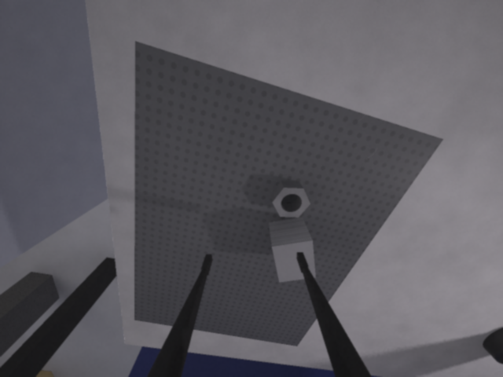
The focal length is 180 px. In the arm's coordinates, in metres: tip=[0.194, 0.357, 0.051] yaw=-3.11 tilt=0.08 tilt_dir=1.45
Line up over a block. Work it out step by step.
Block: pixel (288, 246)
Spot straight below the gripper: (254, 221)
Offset right in the image ~ 0.031 m
Offset up in the image ~ -0.001 m
Image right, in the arm's axes = (cos(yaw), sin(yaw)) = (cos(-3.11), sin(-3.11)) = (-1.000, -0.032)
Image up, in the arm's axes = (-sin(yaw), cos(yaw)) = (0.032, -1.000)
Move = offset right * image right + offset up * image up = 0.031 * (-1.000, -0.032) + (-0.001) * (0.032, -1.000) = (-0.031, 0.000) m
Goal = tip + move = (0.194, 0.357) + (-0.031, 0.000) = (0.163, 0.357) m
Distance to move = sqrt((-0.031)**2 + 0.000**2) = 0.031 m
Already lined up (within 0.02 m)? 0.031 >= 0.02, so no
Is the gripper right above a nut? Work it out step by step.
Nut: pixel (292, 206)
Spot straight below the gripper: (254, 221)
Offset right in the image ~ 0.040 m
Offset up in the image ~ 0.023 m
Image right, in the arm's axes = (cos(yaw), sin(yaw)) = (cos(-3.11), sin(-3.11)) = (-1.000, -0.032)
Image up, in the arm's axes = (-sin(yaw), cos(yaw)) = (0.032, -1.000)
Move = offset right * image right + offset up * image up = 0.040 * (-1.000, -0.032) + 0.023 * (0.032, -1.000) = (-0.039, -0.024) m
Goal = tip + move = (0.194, 0.357) + (-0.039, -0.024) = (0.155, 0.333) m
Distance to move = sqrt((-0.039)**2 + (-0.024)**2) = 0.046 m
Lined up (within 0.02 m)? 0.046 >= 0.02, so no
